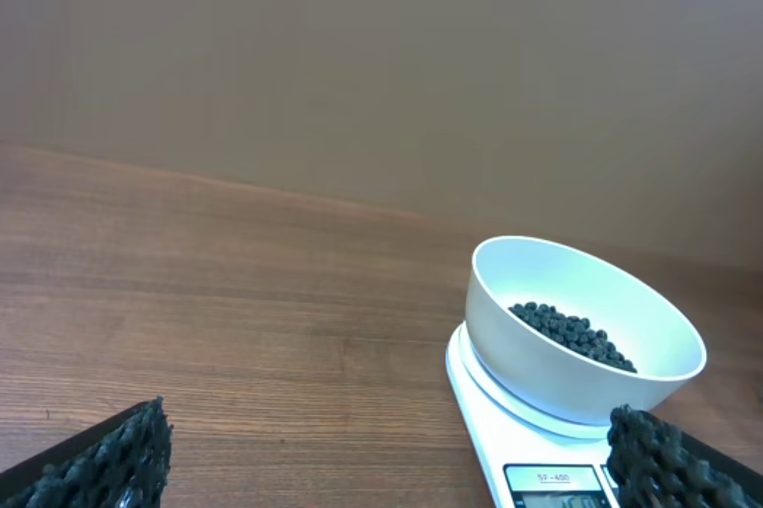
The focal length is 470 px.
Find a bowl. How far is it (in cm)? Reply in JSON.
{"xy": [530, 270], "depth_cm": 40.6}
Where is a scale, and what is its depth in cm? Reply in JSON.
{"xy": [542, 453], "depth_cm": 30.4}
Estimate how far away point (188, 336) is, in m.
0.340
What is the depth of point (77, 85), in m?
0.503
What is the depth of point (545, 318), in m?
0.384
